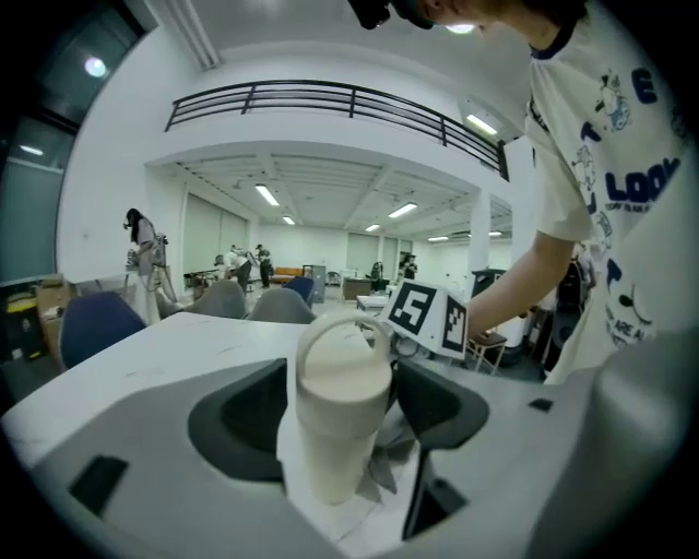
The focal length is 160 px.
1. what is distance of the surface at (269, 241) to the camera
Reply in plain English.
From where the picture was taken, the surface at (269, 241) is about 508.3 centimeters away.
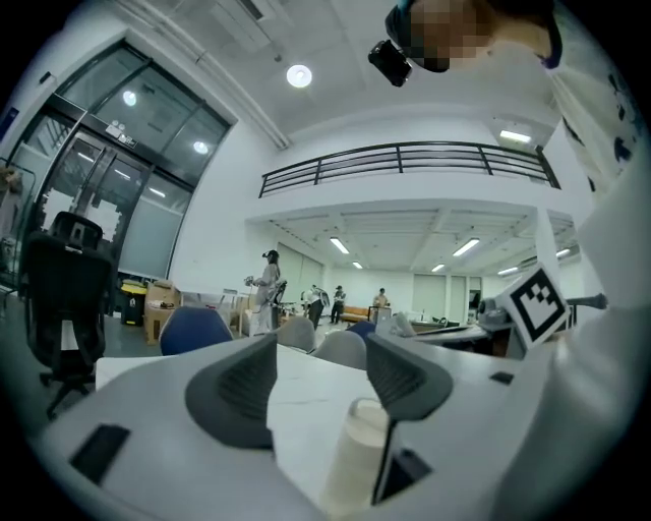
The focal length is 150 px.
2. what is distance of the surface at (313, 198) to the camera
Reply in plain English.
From where the picture was taken, the surface at (313, 198) is about 240.5 centimeters away.
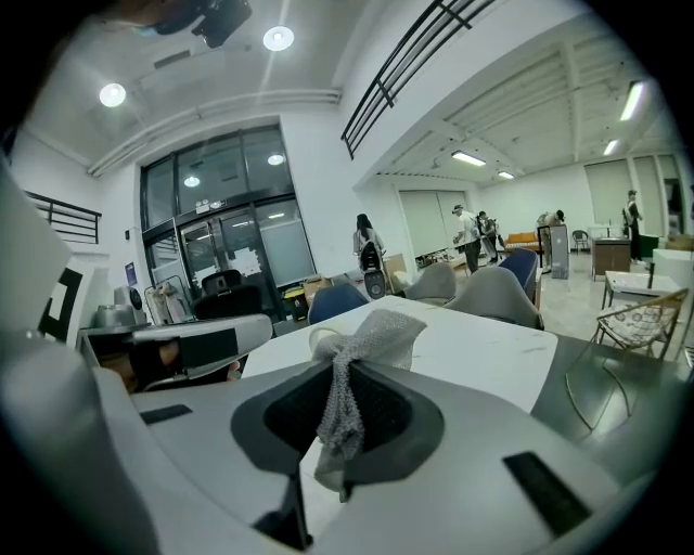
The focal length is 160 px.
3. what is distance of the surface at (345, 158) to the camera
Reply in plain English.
From where the picture was taken, the surface at (345, 158) is about 302.0 centimeters away.
